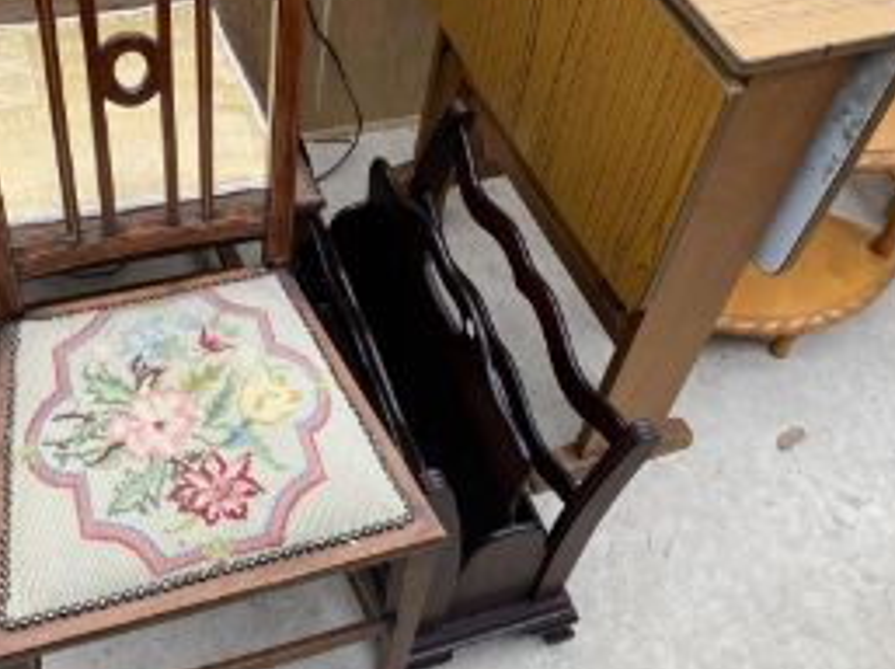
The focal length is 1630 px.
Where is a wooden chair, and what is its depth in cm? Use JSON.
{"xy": [165, 367], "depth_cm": 157.9}
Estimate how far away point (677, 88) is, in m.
1.552
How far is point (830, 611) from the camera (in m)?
1.929
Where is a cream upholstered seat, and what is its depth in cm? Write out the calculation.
Location: (175, 447)
Edges: (5, 493), (353, 398)
Span in pixels = √((353 - 5)² + (493 - 398)²) = 361 px
Physical span ≈ 33.8 cm
Distance from the camera = focal length × physical span / span in pixels = 1630 × 33.8 / 361 = 152.6 cm
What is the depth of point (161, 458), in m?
1.512
